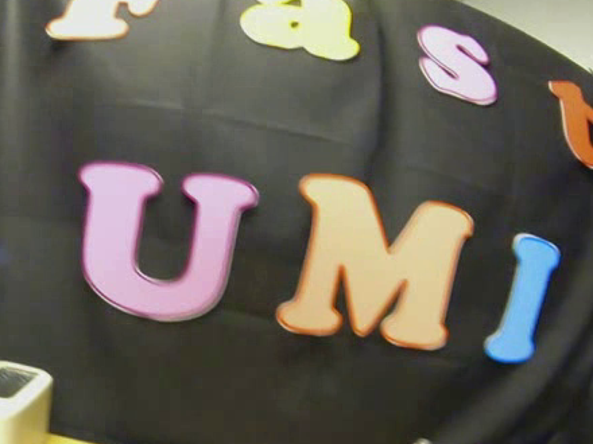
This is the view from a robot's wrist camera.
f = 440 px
* **range to pixel <224, 346>:** 72.2cm
* **farther target (pixel <42, 441>, pixel <24, 405>):** Pixel <42, 441>
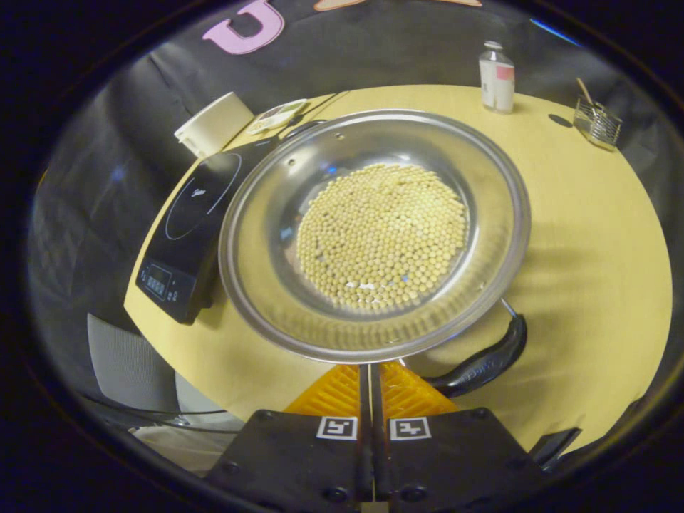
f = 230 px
* **range to pixel <282, 377>:** 19.5cm
* **farther target (pixel <501, 308>, pixel <368, 219>):** Pixel <368, 219>
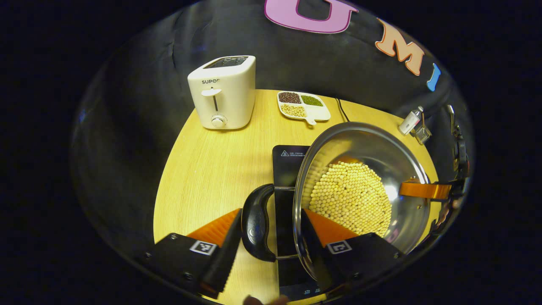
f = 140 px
* **range to the white toaster at <222, 91>:** 20.6cm
* **farther target (the round wooden table at <203, 169>, the steel pot at <364, 144>):** The round wooden table
